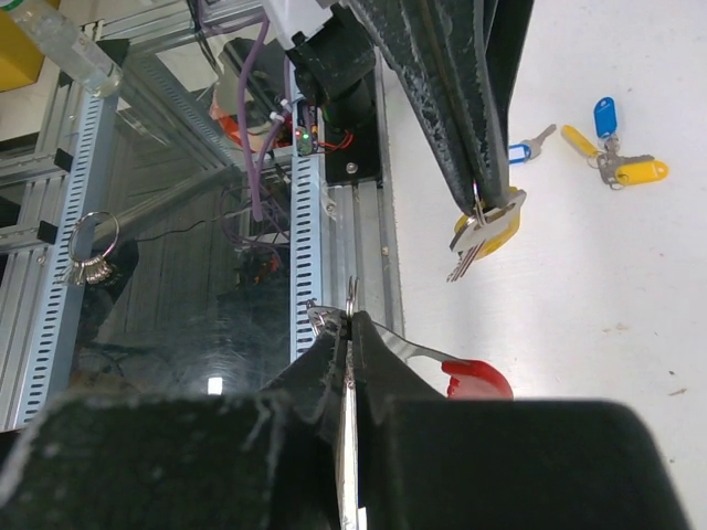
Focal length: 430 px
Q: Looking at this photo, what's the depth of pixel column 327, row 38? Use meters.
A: 0.418 m
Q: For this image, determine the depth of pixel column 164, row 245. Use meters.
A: 0.581 m
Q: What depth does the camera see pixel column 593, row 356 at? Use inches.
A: 15.5 in
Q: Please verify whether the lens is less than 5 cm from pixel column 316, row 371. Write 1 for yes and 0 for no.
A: 0
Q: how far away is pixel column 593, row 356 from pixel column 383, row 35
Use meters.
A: 0.391 m
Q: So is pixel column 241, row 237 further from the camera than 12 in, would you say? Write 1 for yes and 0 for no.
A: 1
